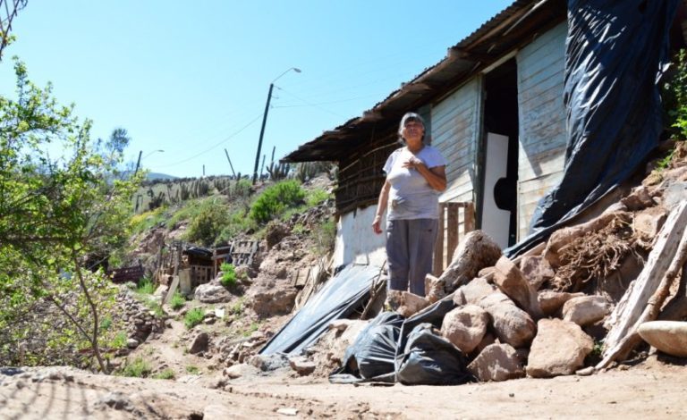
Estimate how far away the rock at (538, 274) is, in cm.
435.9
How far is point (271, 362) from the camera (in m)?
5.465
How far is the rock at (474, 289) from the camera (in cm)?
424.6
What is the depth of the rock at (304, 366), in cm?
489.1
